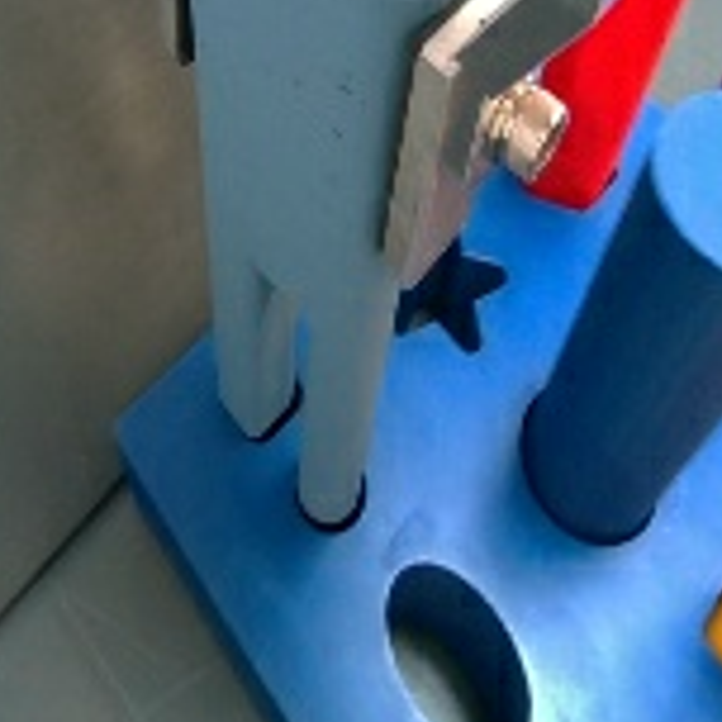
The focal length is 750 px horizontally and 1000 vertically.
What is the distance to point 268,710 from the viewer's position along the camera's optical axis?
0.228m

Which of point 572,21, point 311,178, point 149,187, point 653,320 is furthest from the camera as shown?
point 149,187

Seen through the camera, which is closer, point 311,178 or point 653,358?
point 311,178

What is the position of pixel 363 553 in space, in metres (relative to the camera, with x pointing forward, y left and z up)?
(0.230, 0.000, -0.043)

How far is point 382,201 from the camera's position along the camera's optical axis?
149 millimetres

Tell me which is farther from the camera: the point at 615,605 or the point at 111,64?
the point at 111,64

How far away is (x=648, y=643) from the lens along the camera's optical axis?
0.753ft

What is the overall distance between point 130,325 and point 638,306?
0.177m

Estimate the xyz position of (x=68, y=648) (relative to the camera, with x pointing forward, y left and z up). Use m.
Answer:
(0.257, 0.103, -0.076)

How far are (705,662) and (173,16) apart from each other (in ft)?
0.642

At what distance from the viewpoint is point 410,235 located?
0.464ft

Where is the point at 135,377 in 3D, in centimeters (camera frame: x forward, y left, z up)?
(27.6, 8.6, -0.5)

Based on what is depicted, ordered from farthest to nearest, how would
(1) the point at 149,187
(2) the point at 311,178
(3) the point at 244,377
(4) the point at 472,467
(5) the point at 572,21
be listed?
(1) the point at 149,187 → (4) the point at 472,467 → (3) the point at 244,377 → (2) the point at 311,178 → (5) the point at 572,21

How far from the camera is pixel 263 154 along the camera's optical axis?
6.35 inches

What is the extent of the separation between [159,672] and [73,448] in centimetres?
6.6

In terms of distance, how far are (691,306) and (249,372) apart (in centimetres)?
11.6

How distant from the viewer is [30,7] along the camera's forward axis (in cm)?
23.8

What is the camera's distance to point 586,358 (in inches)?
7.90

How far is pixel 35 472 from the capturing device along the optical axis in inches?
10.07

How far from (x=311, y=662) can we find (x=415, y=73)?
0.140 meters

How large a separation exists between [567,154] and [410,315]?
0.229 feet

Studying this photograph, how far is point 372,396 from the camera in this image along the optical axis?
0.194 metres
